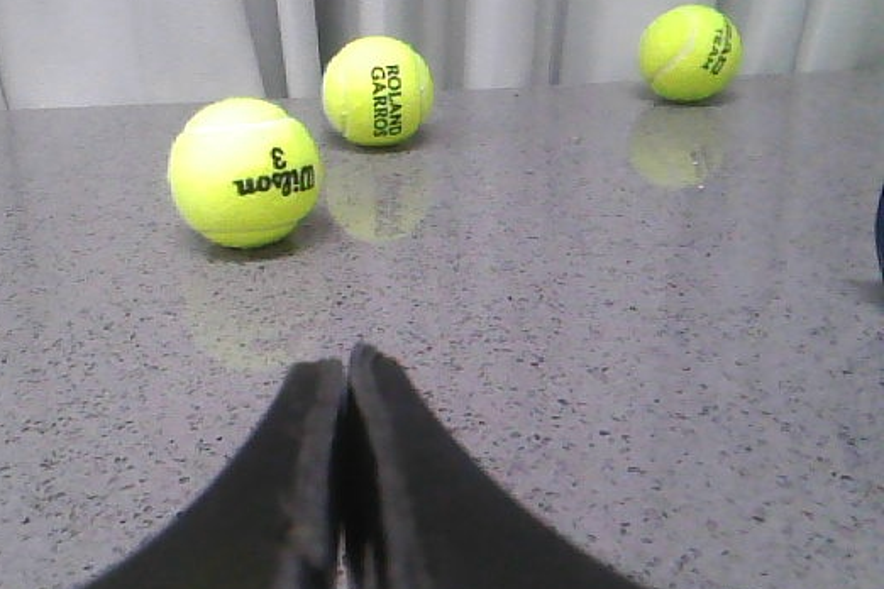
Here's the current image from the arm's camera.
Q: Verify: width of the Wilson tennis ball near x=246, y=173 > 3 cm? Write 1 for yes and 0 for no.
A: 1
